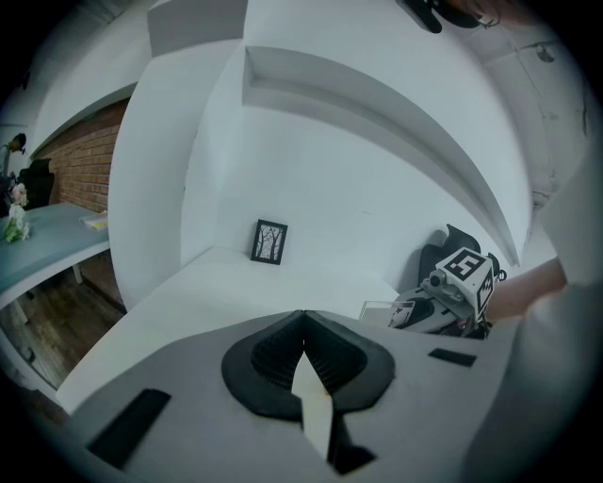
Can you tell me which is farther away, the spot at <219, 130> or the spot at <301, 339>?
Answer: the spot at <219, 130>
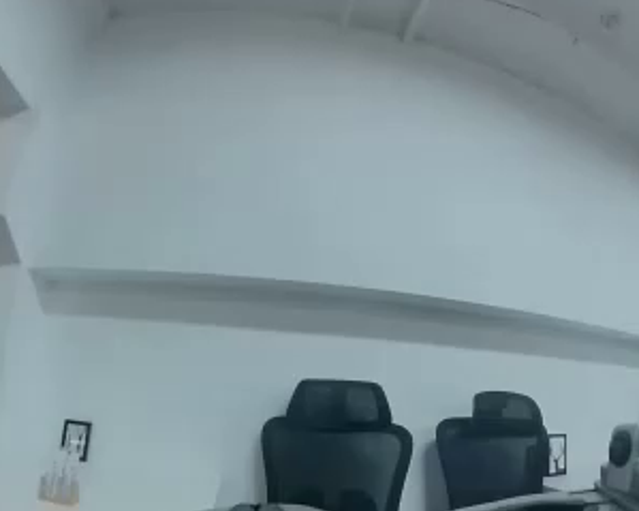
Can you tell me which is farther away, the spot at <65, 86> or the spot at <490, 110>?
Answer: the spot at <490, 110>
